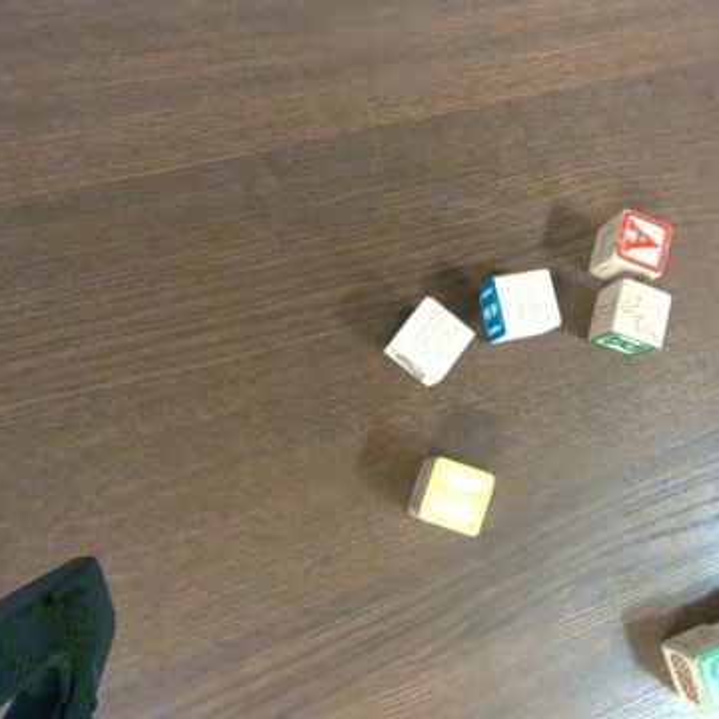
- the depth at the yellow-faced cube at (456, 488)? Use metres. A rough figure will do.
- Approximately 0.31 m.
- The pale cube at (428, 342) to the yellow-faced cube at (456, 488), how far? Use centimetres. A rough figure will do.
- Approximately 7 cm.
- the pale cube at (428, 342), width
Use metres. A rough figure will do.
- Approximately 0.03 m.
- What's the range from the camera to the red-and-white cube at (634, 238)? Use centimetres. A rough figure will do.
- Approximately 35 cm.
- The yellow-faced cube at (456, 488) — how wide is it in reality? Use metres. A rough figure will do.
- Approximately 0.04 m.
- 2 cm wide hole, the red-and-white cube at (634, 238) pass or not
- No.
